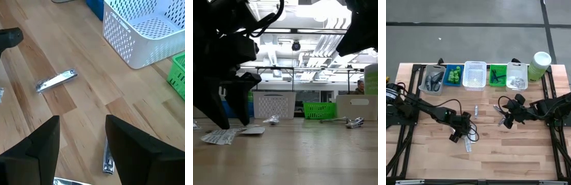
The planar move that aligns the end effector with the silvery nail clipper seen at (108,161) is 4 cm to the right and 12 cm down.
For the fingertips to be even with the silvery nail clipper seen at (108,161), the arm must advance 9 cm.
